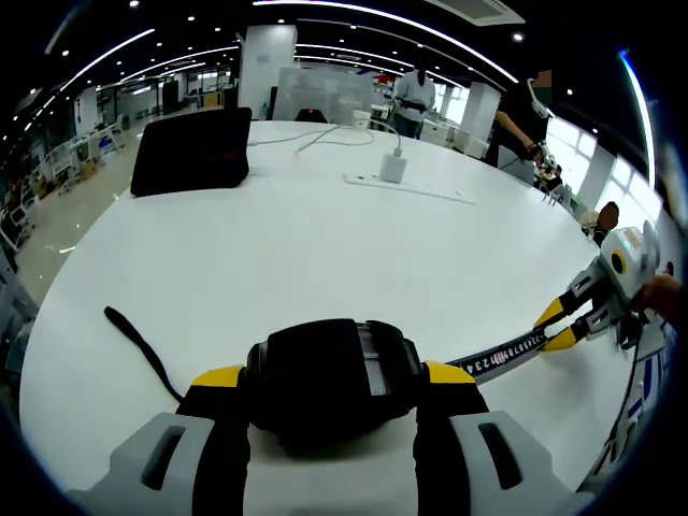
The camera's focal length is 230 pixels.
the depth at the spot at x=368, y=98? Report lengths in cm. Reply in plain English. About 86.7cm from the camera.
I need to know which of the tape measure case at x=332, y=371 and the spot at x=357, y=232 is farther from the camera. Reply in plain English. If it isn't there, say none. The spot at x=357, y=232 is further away.
